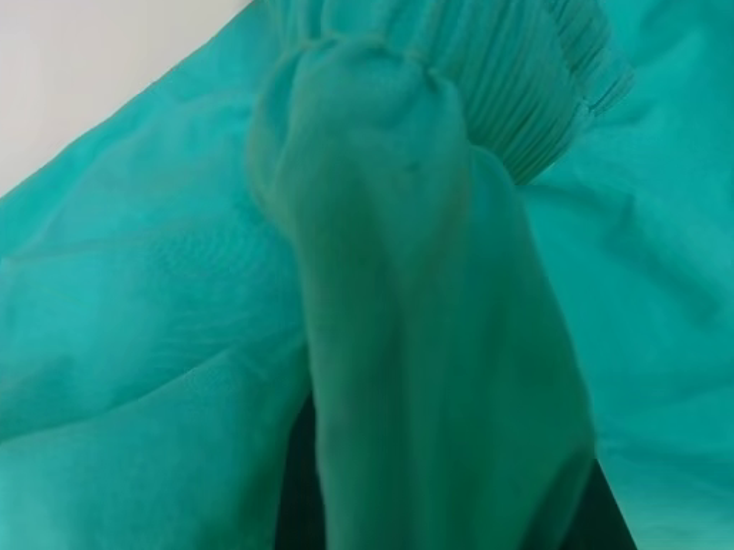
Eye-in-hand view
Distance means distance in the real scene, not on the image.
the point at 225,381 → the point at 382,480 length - 2.9 centimeters.
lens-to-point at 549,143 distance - 10.5 centimeters.
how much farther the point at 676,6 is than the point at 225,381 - 3.7 centimeters.
